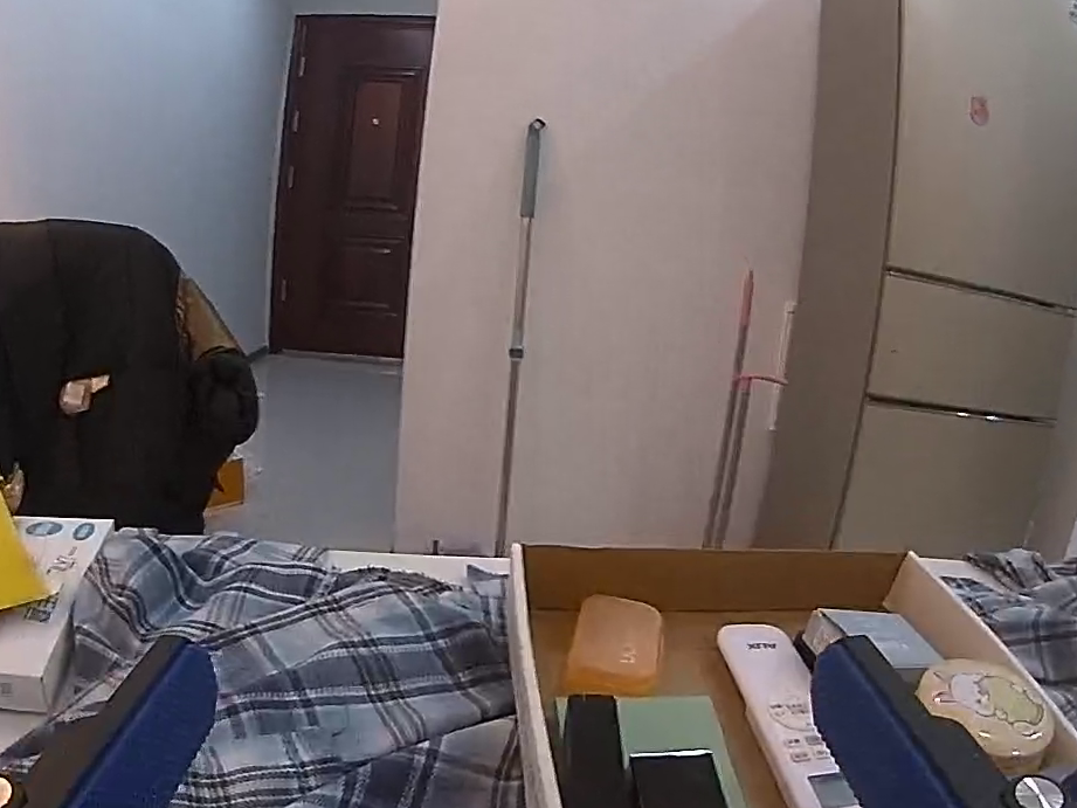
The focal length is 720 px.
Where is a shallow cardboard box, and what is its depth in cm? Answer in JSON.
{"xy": [764, 573], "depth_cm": 37.3}
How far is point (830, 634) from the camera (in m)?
0.306
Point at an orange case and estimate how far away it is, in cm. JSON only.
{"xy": [618, 643], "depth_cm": 32.0}
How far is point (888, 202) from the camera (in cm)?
118.7
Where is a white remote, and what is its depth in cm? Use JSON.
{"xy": [787, 719], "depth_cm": 27.8}
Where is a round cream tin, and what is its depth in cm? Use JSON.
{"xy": [986, 713], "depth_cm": 23.3}
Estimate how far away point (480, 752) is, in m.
0.269
